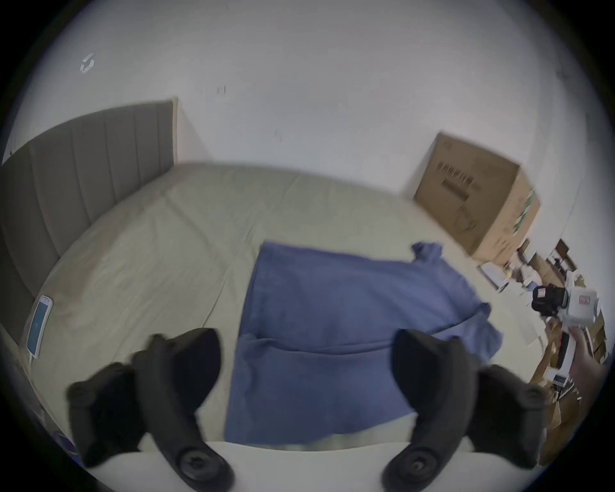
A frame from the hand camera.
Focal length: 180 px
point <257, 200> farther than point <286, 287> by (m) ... 0.236
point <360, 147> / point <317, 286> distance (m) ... 0.865
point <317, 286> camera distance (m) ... 0.337
